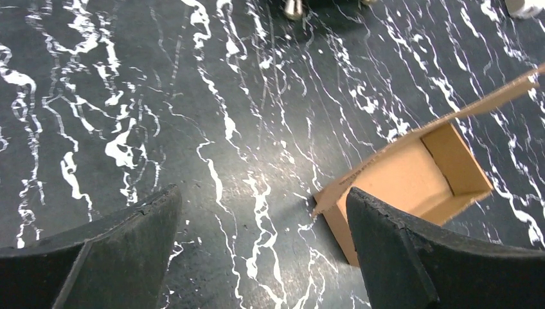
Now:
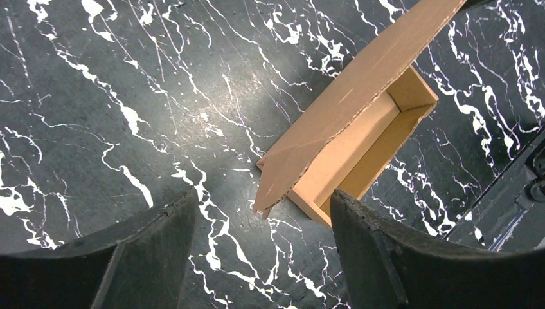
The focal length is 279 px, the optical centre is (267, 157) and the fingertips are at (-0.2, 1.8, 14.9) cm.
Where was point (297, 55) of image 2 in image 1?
[369, 121]
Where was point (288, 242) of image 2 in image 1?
[322, 278]
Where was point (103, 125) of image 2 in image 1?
[208, 125]
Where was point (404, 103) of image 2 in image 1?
[457, 186]
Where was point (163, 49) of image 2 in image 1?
[269, 87]
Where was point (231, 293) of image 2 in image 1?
[256, 305]
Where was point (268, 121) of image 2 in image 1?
[333, 164]
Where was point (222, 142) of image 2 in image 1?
[291, 168]
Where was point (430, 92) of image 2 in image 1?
[482, 175]
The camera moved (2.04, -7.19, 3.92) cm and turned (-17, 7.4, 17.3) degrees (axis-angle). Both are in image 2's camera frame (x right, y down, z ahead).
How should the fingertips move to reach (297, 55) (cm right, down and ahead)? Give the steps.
Same point in image 1: (369, 121)
Lens distortion: small
Without the rotation = (369, 121) rotated by (17, -7.4, -17.3) degrees = (309, 9)
Parallax in y = 9 − 55 = -46 px
Pixels from centre = 9 − 157 = -148 px
Depth = (focal length × move down − pixels from centre × move ahead) ÷ parallax = (279 × (-7.19) − (-148) × 3.92) ÷ (-46) = (-2006.01 − (-580.16)) ÷ (-46) = -1425.85 ÷ (-46) = 31.0 cm
Right of the camera = (x − centre x) × depth ÷ focal length = (297 − 267) × 31.0 ÷ 279 = 3.3 cm
Down from the camera = (y − centre y) × depth ÷ focal length = (55 − 157) × 31.0 ÷ 279 = -11.3 cm
Offset = (right, down, depth) − fingertips = (3.3, -11.3, 31.0) − (-0.2, 1.8, 14.9) = (3.5, -13.1, 16.1) cm
Between the fingers? no
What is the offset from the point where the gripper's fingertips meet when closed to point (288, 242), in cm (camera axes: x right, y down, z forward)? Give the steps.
Same point in image 1: (322, 278)
Lens distortion: small
Without the rotation = (322, 278) rotated by (17, -7.4, -17.3) degrees = (302, 174)
Parallax in y = 174 − 242 = -68 px
Pixels from centre = 174 − 157 = 17 px
Depth = (focal length × move down − pixels from centre × move ahead) ÷ parallax = (279 × (-7.19) − 17 × 3.92) ÷ (-68) = (-2006.01 − 66.64) ÷ (-68) = -2072.65 ÷ (-68) = 30.5 cm
Right of the camera = (x − centre x) × depth ÷ focal length = (288 − 267) × 30.5 ÷ 279 = 2.3 cm
Down from the camera = (y − centre y) × depth ÷ focal length = (242 − 157) × 30.5 ÷ 279 = 9.3 cm
Offset = (right, down, depth) − fingertips = (2.3, 9.3, 30.5) − (-0.2, 1.8, 14.9) = (2.5, 7.5, 15.6) cm
Between the fingers? no
